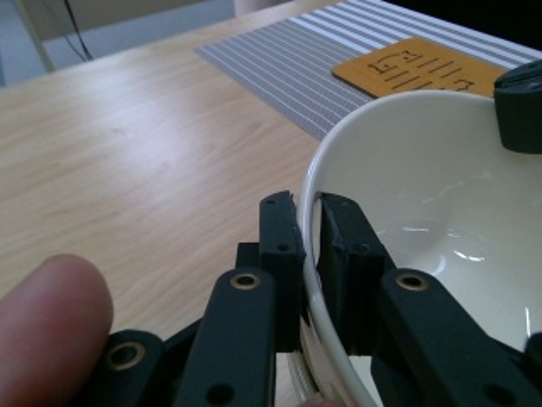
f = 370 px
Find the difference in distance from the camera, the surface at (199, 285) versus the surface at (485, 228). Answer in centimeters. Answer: That's about 5.5 centimeters.
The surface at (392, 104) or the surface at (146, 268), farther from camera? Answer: The surface at (146, 268) is the more distant one.
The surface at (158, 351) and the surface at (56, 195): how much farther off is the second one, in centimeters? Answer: Just about 22.4 centimeters.
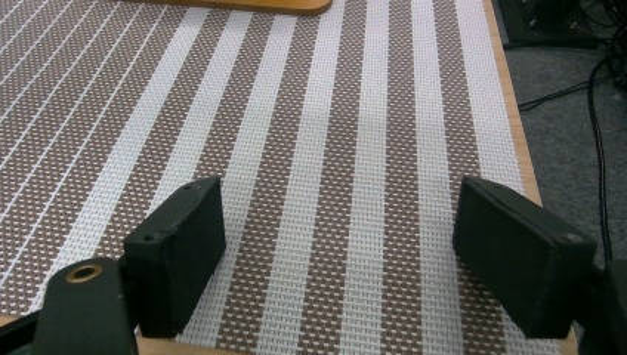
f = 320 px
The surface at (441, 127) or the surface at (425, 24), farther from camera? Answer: The surface at (425, 24) is the more distant one.
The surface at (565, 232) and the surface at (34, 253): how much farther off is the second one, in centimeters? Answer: Just about 4.1 centimeters.
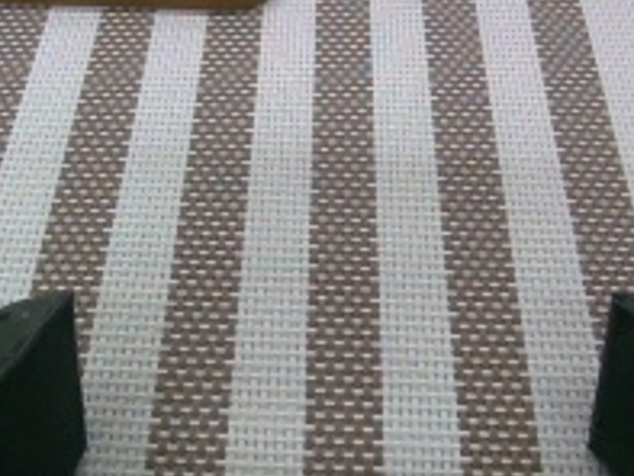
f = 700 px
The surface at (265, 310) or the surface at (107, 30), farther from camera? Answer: The surface at (107, 30) is the more distant one.
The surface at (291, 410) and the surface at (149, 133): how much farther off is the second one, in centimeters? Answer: Just about 2.9 centimeters.
